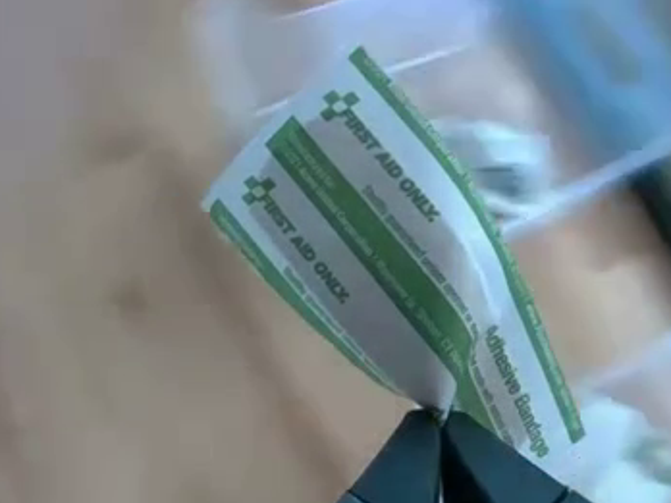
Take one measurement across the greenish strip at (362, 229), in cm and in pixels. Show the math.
True span ~ 5.4 cm
Endpoints: (283, 125), (476, 381)
Span in the image = sqrt((476 - 283)**2 + (381 - 125)**2) = 321 px
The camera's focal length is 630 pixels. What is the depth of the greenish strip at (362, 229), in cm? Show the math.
Distance = focal length * true span / span in the image = 630 * 5.4 / 321 = 10.6 cm
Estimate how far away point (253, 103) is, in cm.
32.2
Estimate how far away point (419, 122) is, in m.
0.106
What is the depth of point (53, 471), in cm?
25.2
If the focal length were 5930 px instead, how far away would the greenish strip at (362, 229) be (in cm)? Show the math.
Distance = focal length * true span / span in the image = 5930 * 5.4 / 321 = 99.8 cm
